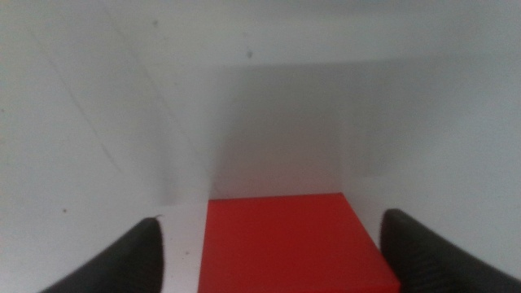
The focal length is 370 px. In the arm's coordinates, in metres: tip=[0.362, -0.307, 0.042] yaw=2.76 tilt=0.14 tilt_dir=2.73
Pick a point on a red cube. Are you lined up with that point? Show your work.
Red cube: at (293, 245)
Going straight down, the gripper lands at: (272, 242)
Offset right in the image: about 0.005 m
Offset up in the image: about 0.003 m
Image right, in the arm's axes = (cos(yaw), sin(yaw)) = (cos(2.76), sin(2.76)) = (-0.928, 0.372)
Image up, in the arm's axes = (-sin(yaw), cos(yaw)) = (-0.372, -0.928)
Move = offset right * image right + offset up * image up = 0.005 * (-0.928, 0.372) + 0.003 * (-0.372, -0.928) = (-0.006, -0.001) m
Goal = tip + move = (0.362, -0.307) + (-0.006, -0.001) = (0.356, -0.308) m
Length of the move = sqrt((-0.006)^2 + (-0.001)^2) = 0.006 m
Lined up (within 0.02 m)? 0.006 < 0.02, so yes
